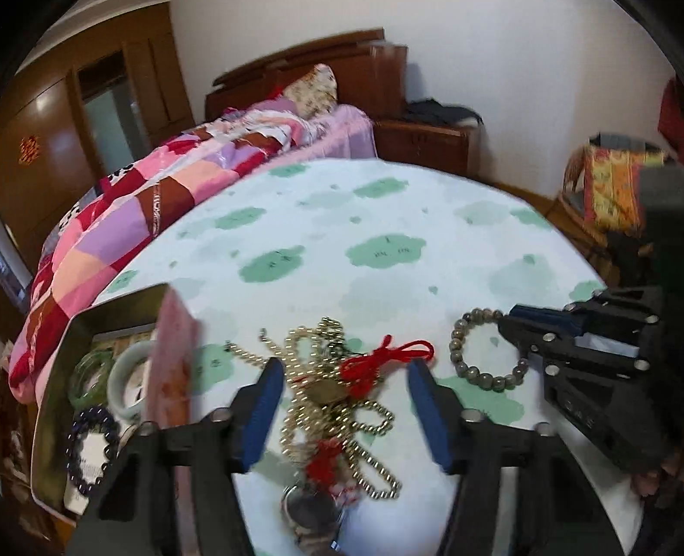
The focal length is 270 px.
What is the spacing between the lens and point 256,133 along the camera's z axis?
41.60 inches

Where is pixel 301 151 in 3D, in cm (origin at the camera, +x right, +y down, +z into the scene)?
(-17.7, -55.4, 106.4)

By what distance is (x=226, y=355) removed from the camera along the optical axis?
18.3 centimetres

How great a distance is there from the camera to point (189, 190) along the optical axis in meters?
0.76

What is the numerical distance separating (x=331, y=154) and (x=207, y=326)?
1.11 m

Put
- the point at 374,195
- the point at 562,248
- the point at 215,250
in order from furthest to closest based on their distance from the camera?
the point at 374,195 > the point at 215,250 > the point at 562,248

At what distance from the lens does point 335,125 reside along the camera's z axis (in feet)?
4.12

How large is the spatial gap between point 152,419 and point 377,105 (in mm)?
1646

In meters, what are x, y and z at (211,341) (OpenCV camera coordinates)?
(-0.107, 0.050, 0.194)

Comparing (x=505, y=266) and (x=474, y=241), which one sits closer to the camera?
(x=505, y=266)

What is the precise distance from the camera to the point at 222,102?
1.94 m

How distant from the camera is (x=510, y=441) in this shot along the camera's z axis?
58mm

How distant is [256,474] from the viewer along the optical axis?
0.12 m

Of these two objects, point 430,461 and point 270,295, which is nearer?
point 430,461

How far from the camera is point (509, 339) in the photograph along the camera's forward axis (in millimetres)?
152

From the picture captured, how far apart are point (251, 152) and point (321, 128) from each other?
1.345 feet

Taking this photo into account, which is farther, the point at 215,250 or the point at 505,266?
the point at 215,250

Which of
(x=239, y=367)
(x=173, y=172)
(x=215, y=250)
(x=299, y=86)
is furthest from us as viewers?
(x=299, y=86)

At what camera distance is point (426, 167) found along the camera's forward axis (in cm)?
129.9

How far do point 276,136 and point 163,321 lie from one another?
1104 mm

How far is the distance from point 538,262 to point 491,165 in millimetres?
1595

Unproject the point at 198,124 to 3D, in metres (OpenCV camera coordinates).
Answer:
(-1.845, -2.014, 2.653)

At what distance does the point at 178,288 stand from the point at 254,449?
238 millimetres
